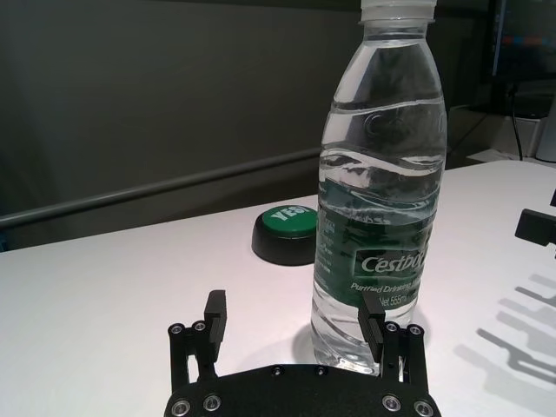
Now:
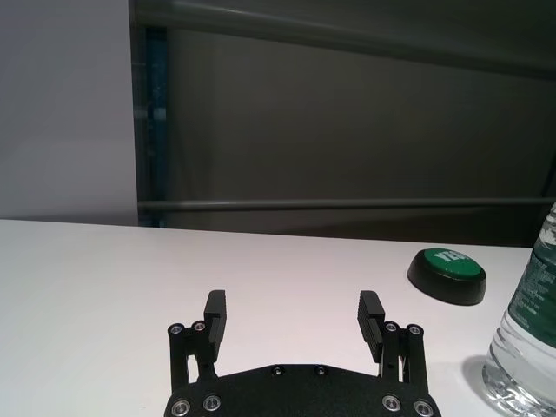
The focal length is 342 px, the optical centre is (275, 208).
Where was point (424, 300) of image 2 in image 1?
[266, 269]
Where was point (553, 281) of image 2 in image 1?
[335, 230]
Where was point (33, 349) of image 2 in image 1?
out of view
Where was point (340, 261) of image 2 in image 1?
[175, 246]
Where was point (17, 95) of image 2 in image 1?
out of view
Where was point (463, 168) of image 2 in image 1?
hidden
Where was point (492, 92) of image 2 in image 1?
[341, 34]
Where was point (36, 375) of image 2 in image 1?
out of view
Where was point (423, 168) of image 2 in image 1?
[292, 122]
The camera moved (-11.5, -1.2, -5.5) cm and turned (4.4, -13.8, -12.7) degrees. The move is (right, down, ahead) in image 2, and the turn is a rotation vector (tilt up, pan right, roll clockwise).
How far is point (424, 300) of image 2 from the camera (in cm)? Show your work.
In image 1: (266, 269)
Lens distortion: small
Corrected for the turn = (266, 269) rotated by (-4.4, 13.8, 12.7) degrees = (333, 304)
Shift in x = 333 - 424 = -91 px
Pixels from centre = 333 - 275 = 58 px
Depth = (focal length * move right - pixels from centre * move ahead) / shift = (342 * (-11.5) - 58 * (-5.5)) / (-91) = (-3933 - (-319)) / (-91) = -3614 / (-91) = 39.7 cm
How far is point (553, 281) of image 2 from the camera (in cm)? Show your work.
In image 1: (335, 230)
Lens distortion: small
Corrected for the turn = (335, 230) rotated by (-4.4, 13.8, 12.7) degrees = (416, 283)
Shift in x = 416 - 553 = -137 px
Pixels from centre = 416 - 275 = 141 px
Depth = (focal length * move right - pixels from centre * move ahead) / shift = (342 * (-11.5) - 141 * (-5.5)) / (-137) = (-3933 - (-775.5)) / (-137) = -3157.5 / (-137) = 23.0 cm
